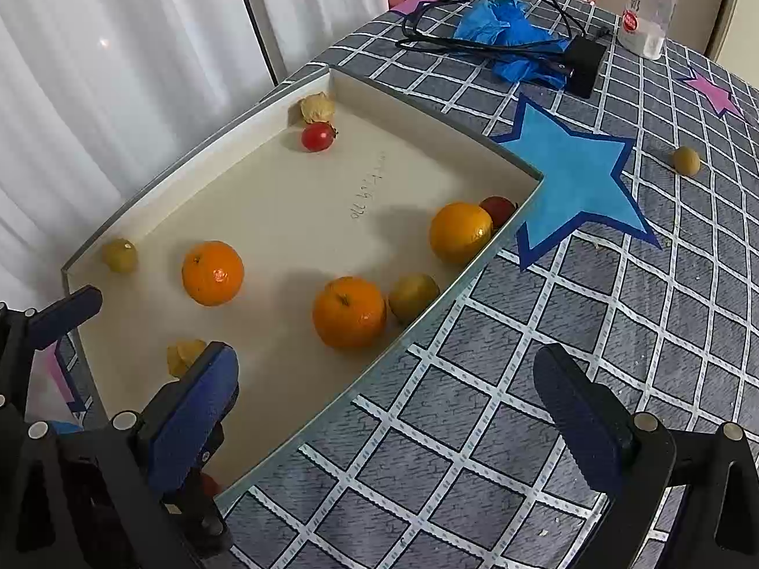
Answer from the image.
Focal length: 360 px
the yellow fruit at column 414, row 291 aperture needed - 3 centimeters.
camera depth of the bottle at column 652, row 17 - 28 centimeters.
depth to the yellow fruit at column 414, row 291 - 17 centimeters.
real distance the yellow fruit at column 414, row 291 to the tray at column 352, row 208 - 8 centimeters.
